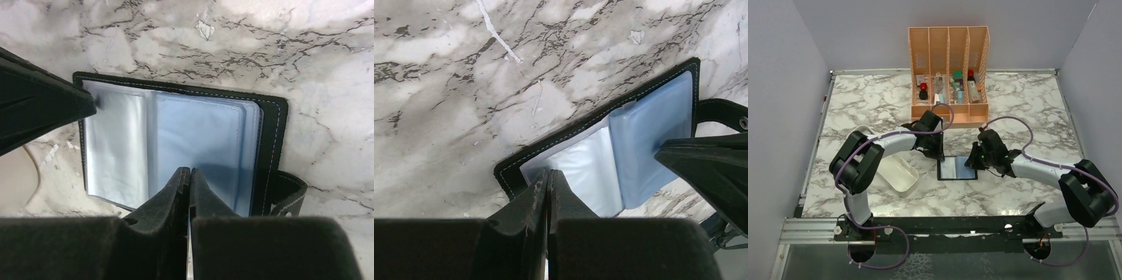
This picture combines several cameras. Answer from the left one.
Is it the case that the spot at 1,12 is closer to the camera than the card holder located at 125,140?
no
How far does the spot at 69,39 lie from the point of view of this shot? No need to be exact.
about 19 cm
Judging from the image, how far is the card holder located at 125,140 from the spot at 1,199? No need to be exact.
about 15 cm
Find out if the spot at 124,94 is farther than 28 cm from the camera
no
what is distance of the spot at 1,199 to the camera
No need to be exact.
about 24 cm
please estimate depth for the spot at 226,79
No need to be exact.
about 14 cm
